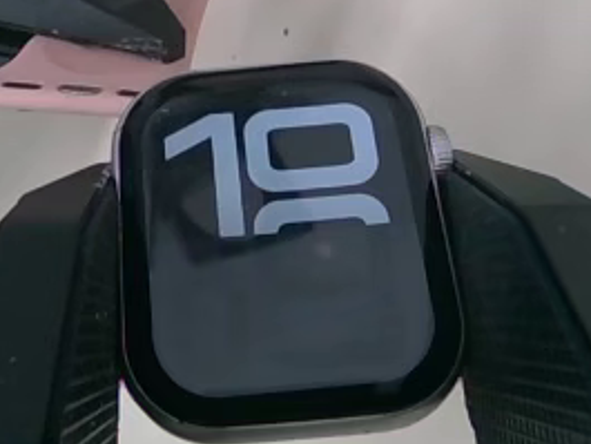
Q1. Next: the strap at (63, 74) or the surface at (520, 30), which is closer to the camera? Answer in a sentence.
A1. Between the strap at (63, 74) and the surface at (520, 30), the one closer to the camera is the strap at (63, 74).

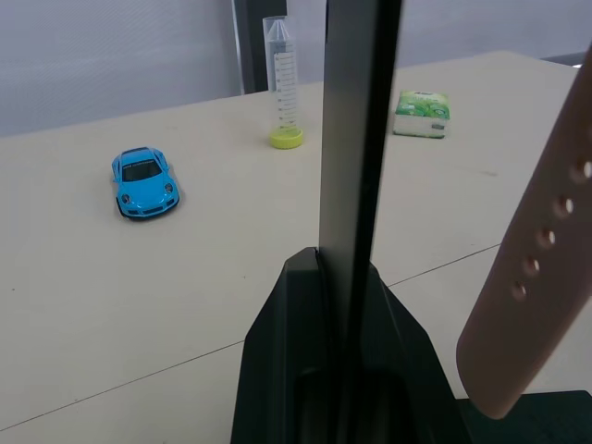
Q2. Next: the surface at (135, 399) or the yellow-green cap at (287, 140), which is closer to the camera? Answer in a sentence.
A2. Between the surface at (135, 399) and the yellow-green cap at (287, 140), the one closer to the camera is the surface at (135, 399).

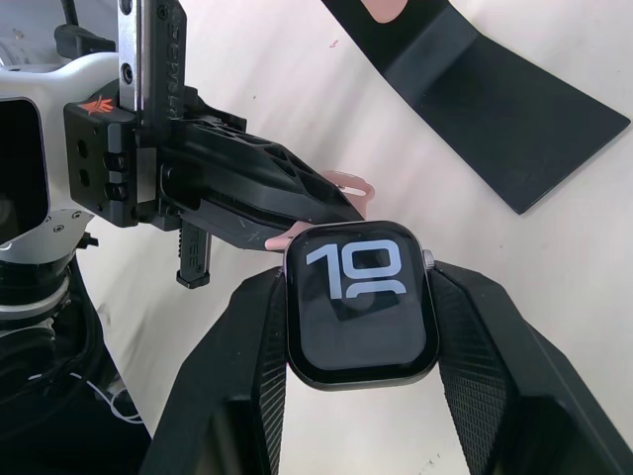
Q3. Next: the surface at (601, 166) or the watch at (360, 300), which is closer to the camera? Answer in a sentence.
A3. Between the surface at (601, 166) and the watch at (360, 300), the one closer to the camera is the watch at (360, 300).

